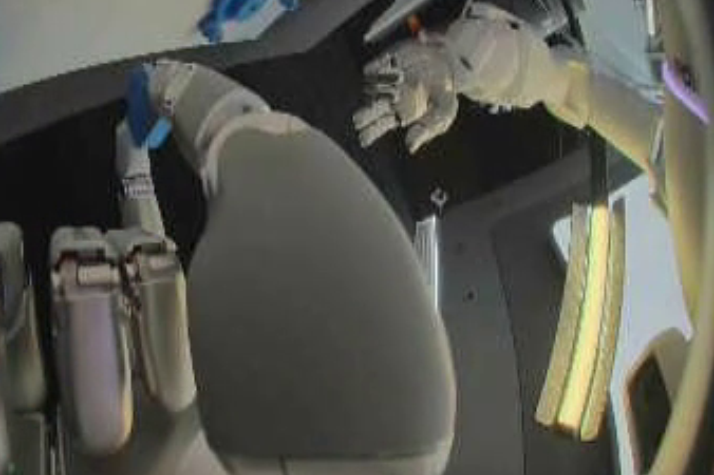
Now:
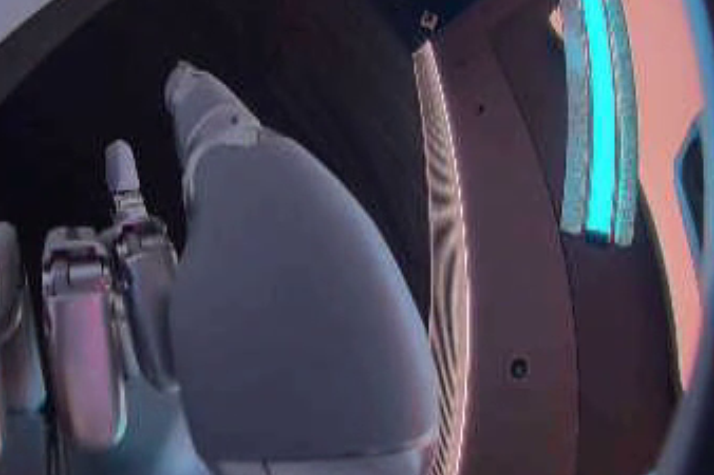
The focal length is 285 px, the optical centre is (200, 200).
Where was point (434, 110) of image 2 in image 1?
[425, 282]
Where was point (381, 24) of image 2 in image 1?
[396, 185]
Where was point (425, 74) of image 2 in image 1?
[425, 246]
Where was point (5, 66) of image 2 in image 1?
[122, 78]
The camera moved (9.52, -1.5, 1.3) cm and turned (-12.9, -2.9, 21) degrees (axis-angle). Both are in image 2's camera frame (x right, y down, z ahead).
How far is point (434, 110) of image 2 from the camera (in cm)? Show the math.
Same point in image 1: (425, 282)
Lens distortion: too large to triangulate
Depth by eye ≈ 173.1 cm
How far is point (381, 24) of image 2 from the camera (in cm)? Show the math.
Same point in image 1: (396, 185)
Lens distortion: too large to triangulate
Depth by eye ≈ 202.7 cm
